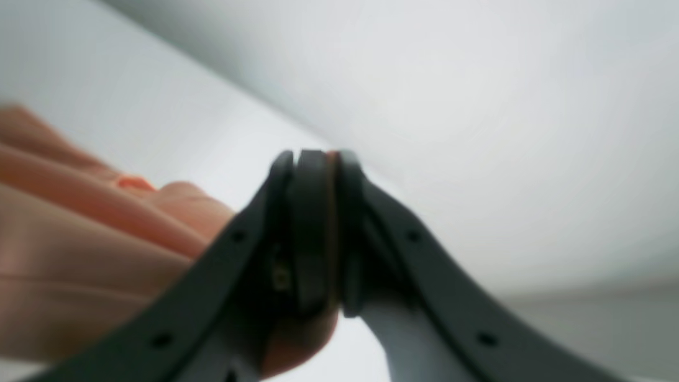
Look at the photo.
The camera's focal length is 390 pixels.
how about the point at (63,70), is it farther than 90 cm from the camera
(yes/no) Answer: no
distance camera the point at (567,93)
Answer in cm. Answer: 60.7
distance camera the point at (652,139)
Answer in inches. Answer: 25.9
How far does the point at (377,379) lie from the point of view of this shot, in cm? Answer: 57.8
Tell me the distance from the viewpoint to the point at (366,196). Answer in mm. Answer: 98
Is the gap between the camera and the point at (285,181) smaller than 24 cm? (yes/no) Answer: yes
